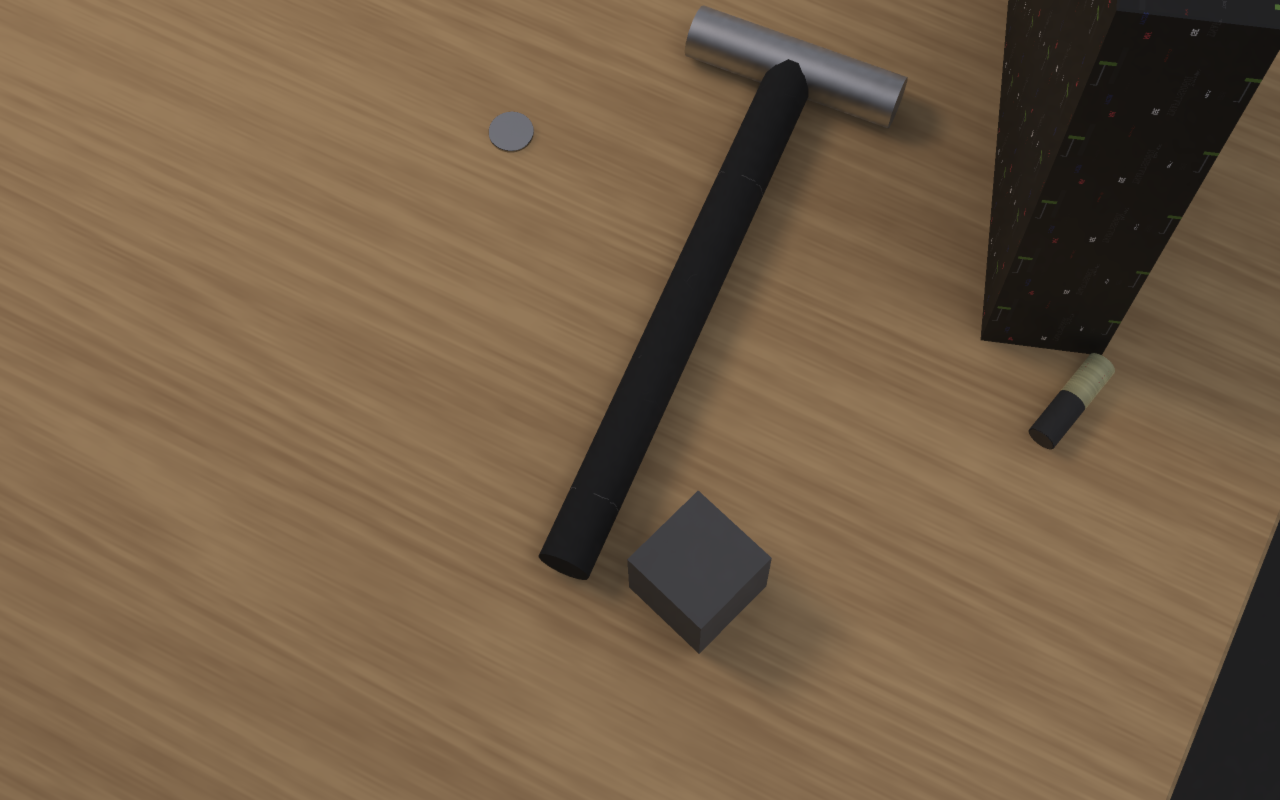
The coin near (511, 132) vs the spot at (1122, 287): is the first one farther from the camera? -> yes
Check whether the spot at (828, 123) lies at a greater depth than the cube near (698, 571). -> yes
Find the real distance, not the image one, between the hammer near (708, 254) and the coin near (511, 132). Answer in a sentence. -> In the real scene, the hammer near (708, 254) and the coin near (511, 132) are separated by 5.1 inches, point to point.
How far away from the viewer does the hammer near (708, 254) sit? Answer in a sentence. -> Relative to the camera, the hammer near (708, 254) sits at a depth of 32.5 inches.
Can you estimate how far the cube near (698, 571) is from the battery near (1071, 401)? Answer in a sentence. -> A string stretched from the battery near (1071, 401) to the cube near (698, 571) would measure 7.8 inches.
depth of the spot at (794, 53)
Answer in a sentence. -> The spot at (794, 53) lies at roughly 34.1 inches from the camera.
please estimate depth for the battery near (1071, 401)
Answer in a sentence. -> Looking through the camera, the battery near (1071, 401) is about 31.8 inches away.
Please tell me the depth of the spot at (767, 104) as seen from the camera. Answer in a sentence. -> The spot at (767, 104) has a depth from the camera of 33.7 inches.
